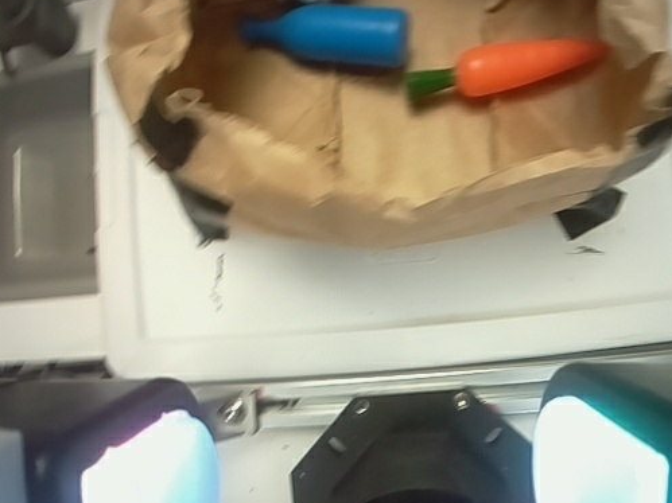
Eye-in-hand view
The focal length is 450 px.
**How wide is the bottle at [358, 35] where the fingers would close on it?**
About 3.3cm, judging by the image.

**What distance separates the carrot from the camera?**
26.0cm from the camera.

